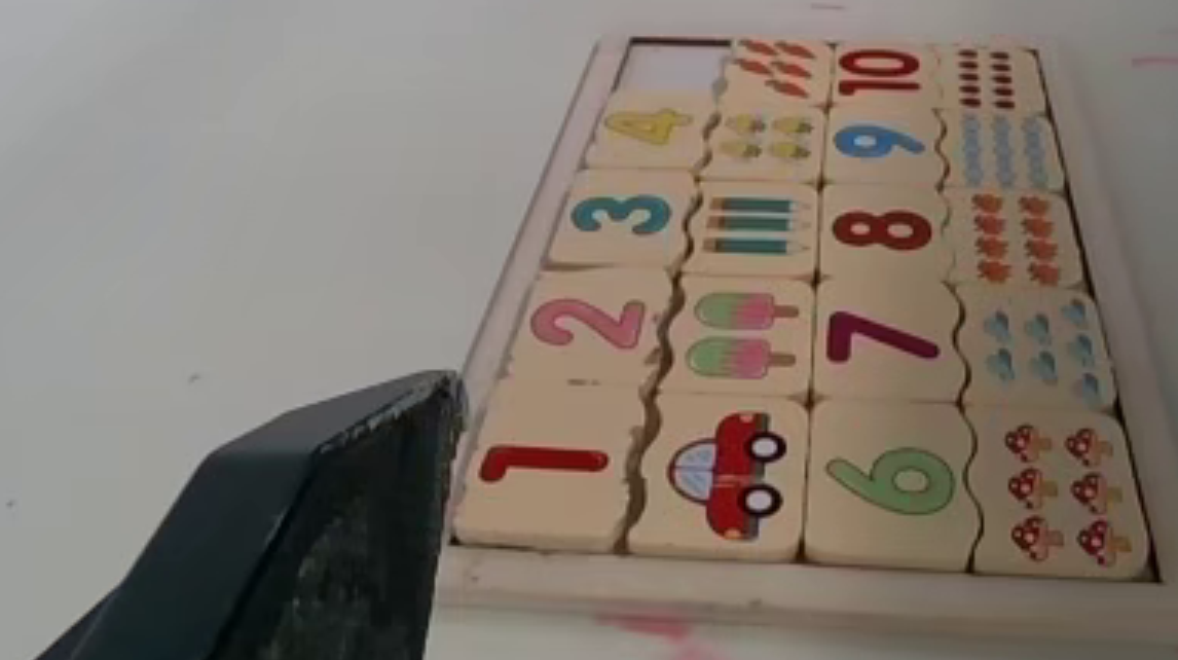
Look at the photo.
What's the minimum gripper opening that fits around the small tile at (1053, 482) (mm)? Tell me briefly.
28mm or so.
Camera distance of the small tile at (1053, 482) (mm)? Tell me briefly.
Close to 208mm.
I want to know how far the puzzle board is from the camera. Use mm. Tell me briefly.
It's roughly 234mm from the lens.
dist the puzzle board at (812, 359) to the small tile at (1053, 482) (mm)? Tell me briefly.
Just about 52mm.
